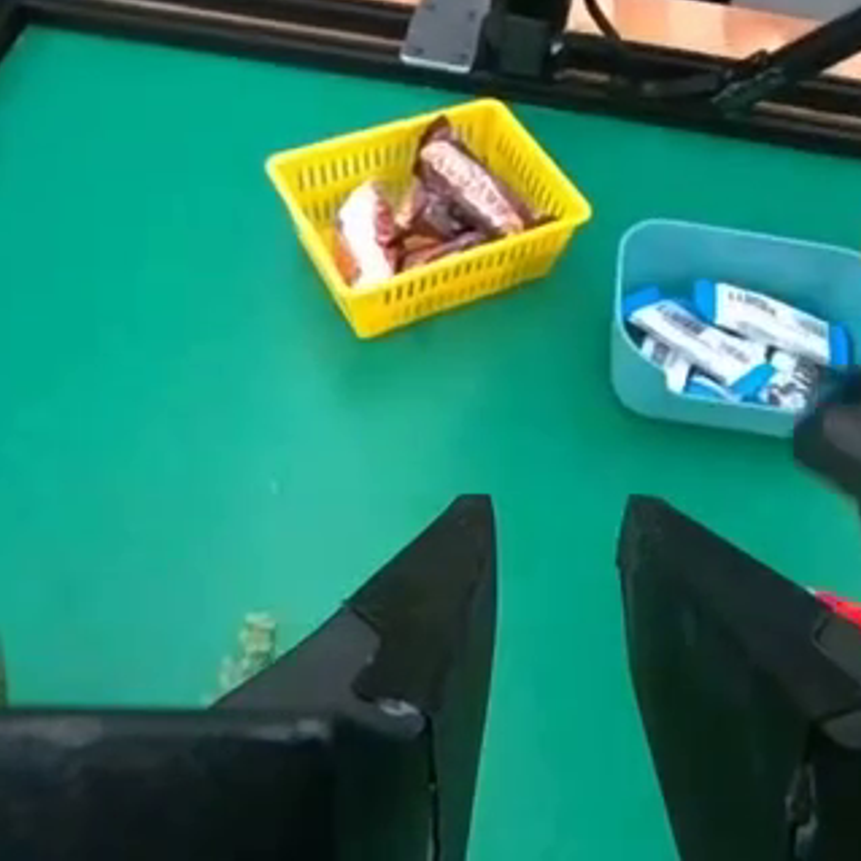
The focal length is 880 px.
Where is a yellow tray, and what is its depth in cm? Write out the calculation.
Location: (319, 171)
Endpoints: (403, 121), (468, 301)
Apparent span = sqrt((468 - 403)**2 + (301 - 121)**2) = 191 px
Physical span ~ 11.6 cm
Distance = focal length * physical span / apparent span = 880 * 11.6 / 191 = 53.4 cm
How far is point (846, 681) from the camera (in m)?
0.061
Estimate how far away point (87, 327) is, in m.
0.476
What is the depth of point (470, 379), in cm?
48.1
